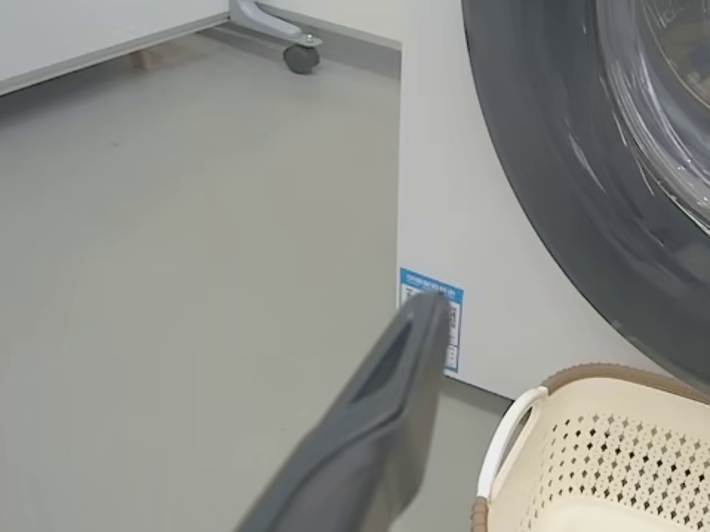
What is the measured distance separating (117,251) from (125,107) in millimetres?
419

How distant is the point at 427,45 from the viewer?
0.544 m

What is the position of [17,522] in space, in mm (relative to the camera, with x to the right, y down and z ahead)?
(-256, 202, 682)

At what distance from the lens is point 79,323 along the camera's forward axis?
0.880 metres

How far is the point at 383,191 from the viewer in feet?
3.568

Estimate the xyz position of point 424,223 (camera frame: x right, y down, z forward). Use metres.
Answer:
(0.060, -0.035, 0.641)

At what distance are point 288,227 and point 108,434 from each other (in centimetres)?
36.0

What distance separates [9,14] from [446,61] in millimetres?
913

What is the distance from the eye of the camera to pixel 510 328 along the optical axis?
0.648 metres

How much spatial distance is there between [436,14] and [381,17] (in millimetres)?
946

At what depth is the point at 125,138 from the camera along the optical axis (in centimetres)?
122.2

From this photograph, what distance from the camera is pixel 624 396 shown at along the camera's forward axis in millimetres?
567

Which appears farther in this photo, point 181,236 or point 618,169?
point 181,236

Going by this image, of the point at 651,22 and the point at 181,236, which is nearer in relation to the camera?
the point at 651,22

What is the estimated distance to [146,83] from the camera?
138.9 centimetres

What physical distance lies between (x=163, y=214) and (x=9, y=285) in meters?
0.191

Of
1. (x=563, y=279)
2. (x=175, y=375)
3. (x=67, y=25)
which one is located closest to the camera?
(x=563, y=279)

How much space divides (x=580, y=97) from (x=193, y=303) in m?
0.554

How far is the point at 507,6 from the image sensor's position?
455 mm

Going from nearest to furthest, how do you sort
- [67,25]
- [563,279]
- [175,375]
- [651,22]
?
[651,22], [563,279], [175,375], [67,25]

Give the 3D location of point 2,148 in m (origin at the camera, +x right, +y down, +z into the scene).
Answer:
(-0.483, -0.170, 1.196)

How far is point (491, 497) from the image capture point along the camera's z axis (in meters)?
0.484
